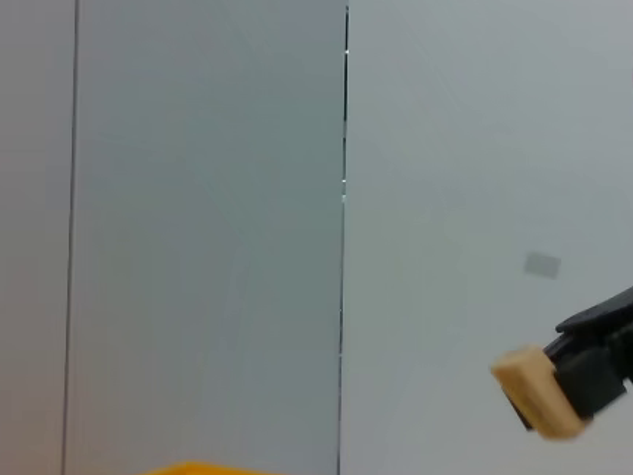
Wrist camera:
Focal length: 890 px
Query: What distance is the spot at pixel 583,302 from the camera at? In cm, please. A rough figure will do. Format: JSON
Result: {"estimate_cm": 83}
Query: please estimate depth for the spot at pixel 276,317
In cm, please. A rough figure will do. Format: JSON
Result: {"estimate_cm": 79}
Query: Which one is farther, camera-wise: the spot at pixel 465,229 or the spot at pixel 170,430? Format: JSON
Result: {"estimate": "spot at pixel 465,229"}
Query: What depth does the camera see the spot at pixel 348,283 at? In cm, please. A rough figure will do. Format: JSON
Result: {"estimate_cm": 92}
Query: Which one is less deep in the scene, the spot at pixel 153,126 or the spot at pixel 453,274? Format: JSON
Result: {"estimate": "spot at pixel 153,126"}
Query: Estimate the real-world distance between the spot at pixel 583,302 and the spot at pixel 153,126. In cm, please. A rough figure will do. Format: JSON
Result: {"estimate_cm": 43}
